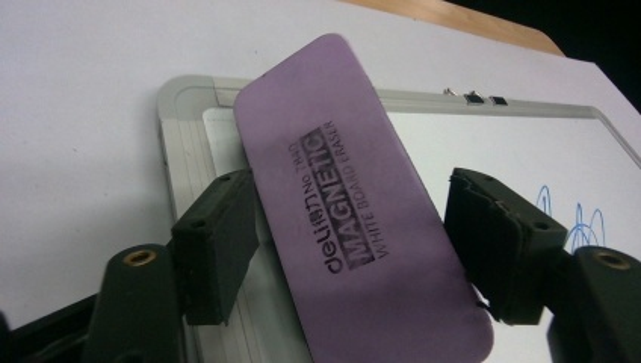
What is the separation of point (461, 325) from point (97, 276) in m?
0.108

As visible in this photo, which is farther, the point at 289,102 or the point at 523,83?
the point at 523,83

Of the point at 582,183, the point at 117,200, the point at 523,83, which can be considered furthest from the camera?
the point at 523,83

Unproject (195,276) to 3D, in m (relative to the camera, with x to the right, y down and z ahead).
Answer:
(-0.027, 0.020, 0.070)

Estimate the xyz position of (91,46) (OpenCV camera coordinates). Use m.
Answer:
(-0.104, -0.061, 0.147)

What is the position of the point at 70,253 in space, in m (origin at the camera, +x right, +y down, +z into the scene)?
(-0.080, 0.023, 0.104)

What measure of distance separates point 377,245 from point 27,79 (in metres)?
0.147

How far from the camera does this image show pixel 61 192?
11.2cm

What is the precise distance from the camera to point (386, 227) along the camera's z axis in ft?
0.281

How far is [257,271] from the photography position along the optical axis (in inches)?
4.37

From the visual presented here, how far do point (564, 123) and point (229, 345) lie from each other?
0.352m

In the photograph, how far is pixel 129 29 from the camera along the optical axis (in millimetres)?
161

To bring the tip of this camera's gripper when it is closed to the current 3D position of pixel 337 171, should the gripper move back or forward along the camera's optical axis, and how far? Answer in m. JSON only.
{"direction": "back", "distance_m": 0.021}

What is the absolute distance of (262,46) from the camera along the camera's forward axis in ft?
0.645

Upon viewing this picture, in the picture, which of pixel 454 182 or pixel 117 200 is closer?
pixel 454 182

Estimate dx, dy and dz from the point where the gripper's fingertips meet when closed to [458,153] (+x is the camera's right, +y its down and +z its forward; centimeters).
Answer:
(7.8, -2.6, 9.5)

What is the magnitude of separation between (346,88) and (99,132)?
10.1 centimetres

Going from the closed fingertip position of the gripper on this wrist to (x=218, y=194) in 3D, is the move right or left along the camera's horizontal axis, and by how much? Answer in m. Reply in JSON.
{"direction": "left", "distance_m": 0.035}

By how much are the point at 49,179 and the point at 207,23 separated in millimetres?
120

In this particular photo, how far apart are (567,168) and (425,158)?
0.515ft

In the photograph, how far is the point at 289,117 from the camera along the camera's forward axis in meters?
0.102

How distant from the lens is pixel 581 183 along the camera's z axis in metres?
0.261

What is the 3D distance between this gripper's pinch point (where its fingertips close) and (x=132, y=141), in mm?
91

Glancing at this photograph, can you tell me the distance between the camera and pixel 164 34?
16.9 centimetres

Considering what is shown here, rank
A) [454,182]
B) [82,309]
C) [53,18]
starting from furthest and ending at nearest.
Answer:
1. [53,18]
2. [454,182]
3. [82,309]

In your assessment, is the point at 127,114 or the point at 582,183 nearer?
the point at 127,114

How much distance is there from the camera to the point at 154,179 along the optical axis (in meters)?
0.128
